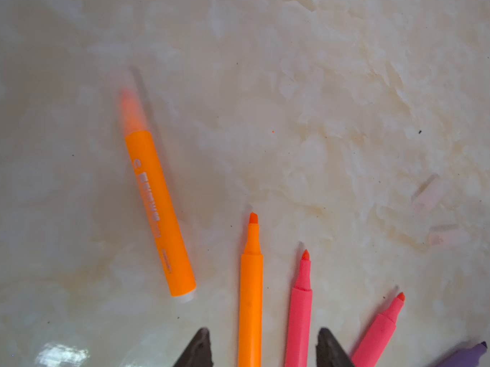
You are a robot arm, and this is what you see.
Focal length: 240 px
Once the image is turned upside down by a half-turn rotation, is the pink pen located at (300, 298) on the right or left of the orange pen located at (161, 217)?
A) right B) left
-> B) left
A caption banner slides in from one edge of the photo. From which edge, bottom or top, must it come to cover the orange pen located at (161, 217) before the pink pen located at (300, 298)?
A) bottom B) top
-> B) top
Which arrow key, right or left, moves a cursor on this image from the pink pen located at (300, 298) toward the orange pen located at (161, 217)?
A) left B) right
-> A) left
